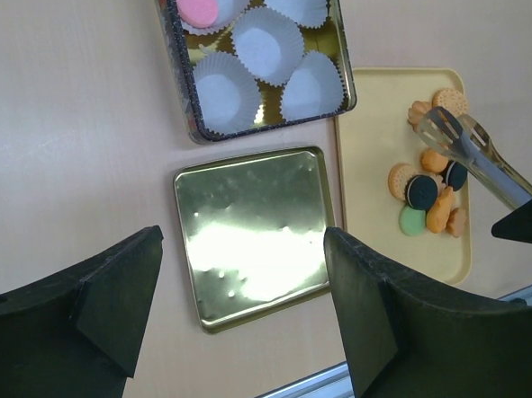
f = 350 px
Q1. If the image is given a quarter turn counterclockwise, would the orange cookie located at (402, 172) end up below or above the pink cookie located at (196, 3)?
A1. Above.

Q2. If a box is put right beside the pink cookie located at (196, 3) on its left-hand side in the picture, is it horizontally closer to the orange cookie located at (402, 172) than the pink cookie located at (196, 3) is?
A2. No.

